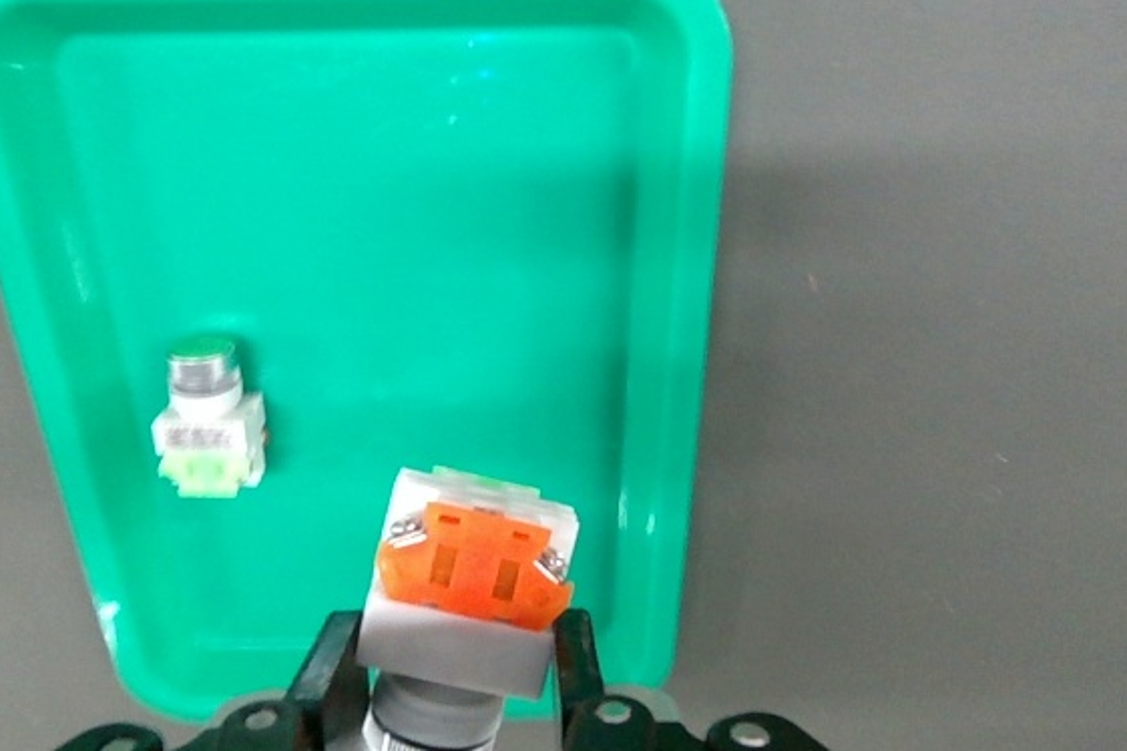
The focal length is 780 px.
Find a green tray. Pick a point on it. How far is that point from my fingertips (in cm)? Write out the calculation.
Where the fingertips would meet: at (459, 688), depth ≈ 16.4 cm
Green tray: at (418, 173), depth ≈ 29.8 cm
Ahead = object depth - fingertip depth = 29.8 - 16.4 = 13.4 cm
Right of the fingertips ≈ -2.4 cm
Down from the fingertips ≈ -14.7 cm
Total distance = sqrt(ahead^2 + right^2 + down^2) = sqrt(13.4^2 + (-2.4)^2 + (-14.7)^2) = 20.0 cm
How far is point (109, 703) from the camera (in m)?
0.412
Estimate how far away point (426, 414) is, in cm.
34.1
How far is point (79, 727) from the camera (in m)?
0.420
